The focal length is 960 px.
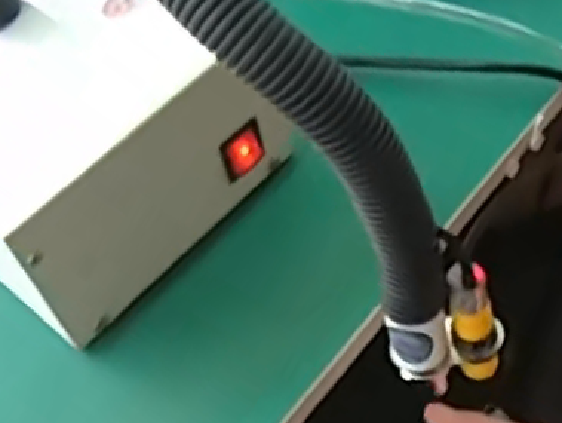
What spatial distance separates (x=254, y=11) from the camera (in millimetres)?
341

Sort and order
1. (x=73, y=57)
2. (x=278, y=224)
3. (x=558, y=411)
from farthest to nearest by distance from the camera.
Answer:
(x=558, y=411)
(x=278, y=224)
(x=73, y=57)

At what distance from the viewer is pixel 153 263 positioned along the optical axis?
1.645ft

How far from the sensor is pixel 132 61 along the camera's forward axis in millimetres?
479

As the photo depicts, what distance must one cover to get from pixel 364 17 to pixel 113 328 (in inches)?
8.69

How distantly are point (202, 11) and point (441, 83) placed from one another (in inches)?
9.90

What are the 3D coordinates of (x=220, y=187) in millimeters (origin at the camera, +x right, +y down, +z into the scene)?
(-31, -13, 505)

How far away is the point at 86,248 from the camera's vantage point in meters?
0.48

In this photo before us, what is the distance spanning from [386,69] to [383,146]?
0.695ft

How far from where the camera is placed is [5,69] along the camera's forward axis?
18.90 inches

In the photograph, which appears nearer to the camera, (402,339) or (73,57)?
(402,339)

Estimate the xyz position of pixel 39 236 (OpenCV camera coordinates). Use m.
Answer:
(-0.114, 0.011, 0.469)

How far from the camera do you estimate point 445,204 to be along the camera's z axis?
1.987 ft

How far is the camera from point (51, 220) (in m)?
0.47

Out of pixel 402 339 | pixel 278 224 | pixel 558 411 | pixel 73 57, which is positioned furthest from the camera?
pixel 558 411

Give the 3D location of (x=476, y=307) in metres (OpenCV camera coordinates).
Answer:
(0.086, 0.043, 0.421)

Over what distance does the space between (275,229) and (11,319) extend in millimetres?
156

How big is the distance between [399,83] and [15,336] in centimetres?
26.3

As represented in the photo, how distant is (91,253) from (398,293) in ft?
0.53

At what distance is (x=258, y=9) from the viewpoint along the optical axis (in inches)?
13.43

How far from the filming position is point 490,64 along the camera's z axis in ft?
1.78

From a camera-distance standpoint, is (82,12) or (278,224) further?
(278,224)

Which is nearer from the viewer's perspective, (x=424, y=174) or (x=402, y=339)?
(x=402, y=339)
